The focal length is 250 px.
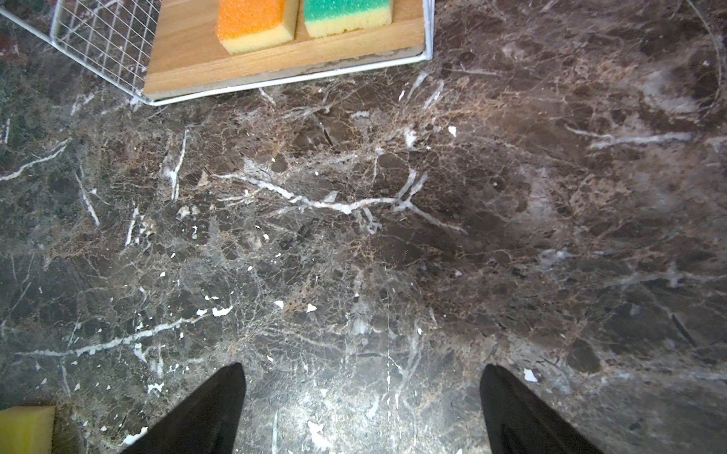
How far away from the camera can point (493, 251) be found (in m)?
0.169

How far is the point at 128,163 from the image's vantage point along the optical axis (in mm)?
287

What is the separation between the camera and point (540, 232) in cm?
16.3

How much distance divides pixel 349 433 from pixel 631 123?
262 mm

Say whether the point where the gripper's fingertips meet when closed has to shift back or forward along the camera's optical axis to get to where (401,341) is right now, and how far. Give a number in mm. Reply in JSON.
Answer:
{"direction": "forward", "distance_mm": 83}

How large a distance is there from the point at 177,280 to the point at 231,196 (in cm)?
9.2

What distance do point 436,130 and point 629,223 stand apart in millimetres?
128

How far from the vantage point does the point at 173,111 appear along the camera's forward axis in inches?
10.94

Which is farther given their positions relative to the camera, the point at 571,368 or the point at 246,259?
the point at 246,259

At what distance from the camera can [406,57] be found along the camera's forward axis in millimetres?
201

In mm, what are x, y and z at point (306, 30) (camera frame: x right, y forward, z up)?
(-47, 220, 166)

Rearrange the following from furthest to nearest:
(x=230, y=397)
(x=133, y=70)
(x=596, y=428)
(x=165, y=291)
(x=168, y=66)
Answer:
(x=133, y=70) > (x=168, y=66) > (x=165, y=291) > (x=596, y=428) > (x=230, y=397)

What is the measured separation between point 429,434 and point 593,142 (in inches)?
7.98

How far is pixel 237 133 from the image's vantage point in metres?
0.247

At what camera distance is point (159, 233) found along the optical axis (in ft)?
0.847

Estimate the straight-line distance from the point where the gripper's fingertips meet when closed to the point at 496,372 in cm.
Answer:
4.8

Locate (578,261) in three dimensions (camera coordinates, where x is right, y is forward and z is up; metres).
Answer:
(0.132, 0.155, -0.015)

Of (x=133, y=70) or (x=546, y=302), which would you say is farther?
(x=133, y=70)

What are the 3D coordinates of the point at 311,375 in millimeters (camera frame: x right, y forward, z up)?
(-37, 192, -99)

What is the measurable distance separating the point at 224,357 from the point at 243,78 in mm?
233

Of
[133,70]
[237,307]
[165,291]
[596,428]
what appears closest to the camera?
[596,428]

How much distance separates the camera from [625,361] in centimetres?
14.2

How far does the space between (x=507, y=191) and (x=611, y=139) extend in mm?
65

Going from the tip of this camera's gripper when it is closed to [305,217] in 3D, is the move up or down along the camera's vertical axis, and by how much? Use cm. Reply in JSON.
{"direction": "up", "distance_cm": 6.4}

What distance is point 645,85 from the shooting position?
6.19 inches

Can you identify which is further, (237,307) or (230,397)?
(237,307)

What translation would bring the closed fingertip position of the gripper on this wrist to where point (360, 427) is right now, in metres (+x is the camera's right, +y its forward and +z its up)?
(0.001, 0.083, -0.075)
